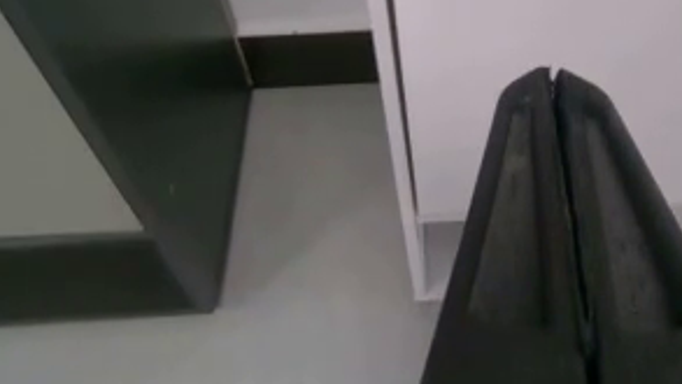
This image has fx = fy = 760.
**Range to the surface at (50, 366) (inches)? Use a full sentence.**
The range from the camera to the surface at (50, 366) is 24.2 inches.

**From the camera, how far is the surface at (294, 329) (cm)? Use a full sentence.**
From where the picture was taken, the surface at (294, 329) is about 60.0 centimetres away.

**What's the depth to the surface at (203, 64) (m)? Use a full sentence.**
From where the picture was taken, the surface at (203, 64) is about 0.593 metres away.

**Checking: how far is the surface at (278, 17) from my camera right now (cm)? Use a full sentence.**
The distance between the lens and the surface at (278, 17) is 65.3 centimetres.

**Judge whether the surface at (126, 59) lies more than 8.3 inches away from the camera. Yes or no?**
Yes.

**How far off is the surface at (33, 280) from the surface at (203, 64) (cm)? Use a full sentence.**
Measured in 3D, the distance from the surface at (203, 64) to the surface at (33, 280) is 18.7 centimetres.

